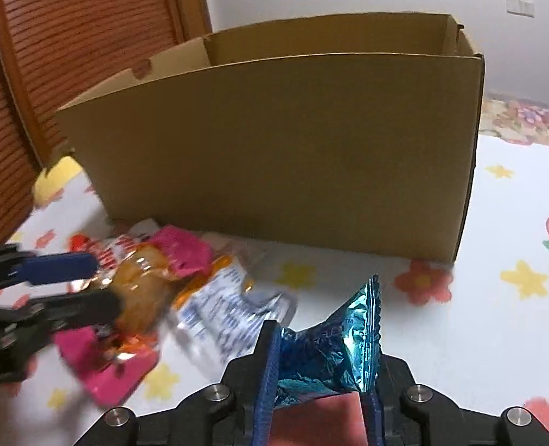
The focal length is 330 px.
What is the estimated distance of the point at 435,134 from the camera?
0.131m

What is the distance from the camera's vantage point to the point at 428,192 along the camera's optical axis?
6.01 inches

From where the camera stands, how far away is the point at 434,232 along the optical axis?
16.8cm

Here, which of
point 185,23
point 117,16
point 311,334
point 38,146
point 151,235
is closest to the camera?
point 311,334

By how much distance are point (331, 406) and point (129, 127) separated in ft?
0.666

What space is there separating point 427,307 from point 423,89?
11.2 centimetres

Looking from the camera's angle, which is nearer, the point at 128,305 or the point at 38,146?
the point at 128,305

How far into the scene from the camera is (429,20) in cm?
27.0

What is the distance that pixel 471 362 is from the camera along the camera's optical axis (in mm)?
130

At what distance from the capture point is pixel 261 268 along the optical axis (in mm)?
211

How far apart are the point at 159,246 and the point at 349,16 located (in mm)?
298

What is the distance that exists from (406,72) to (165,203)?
0.193 m

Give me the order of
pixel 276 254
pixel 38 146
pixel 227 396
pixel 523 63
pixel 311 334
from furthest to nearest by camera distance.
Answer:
pixel 523 63
pixel 38 146
pixel 276 254
pixel 311 334
pixel 227 396

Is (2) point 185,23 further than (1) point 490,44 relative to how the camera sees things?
No

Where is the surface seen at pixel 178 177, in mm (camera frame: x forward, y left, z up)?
(219, 66, 31)

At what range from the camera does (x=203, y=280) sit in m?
0.194

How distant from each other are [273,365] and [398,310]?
9.7cm

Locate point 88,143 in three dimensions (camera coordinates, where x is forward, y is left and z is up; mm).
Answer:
(236, 152, 65)

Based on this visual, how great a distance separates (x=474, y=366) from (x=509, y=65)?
2051 millimetres

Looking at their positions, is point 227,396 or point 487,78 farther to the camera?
point 487,78

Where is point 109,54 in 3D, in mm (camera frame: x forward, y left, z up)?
(885, 544, 542)

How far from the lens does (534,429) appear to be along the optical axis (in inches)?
1.90

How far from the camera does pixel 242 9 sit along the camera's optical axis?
188.7 cm
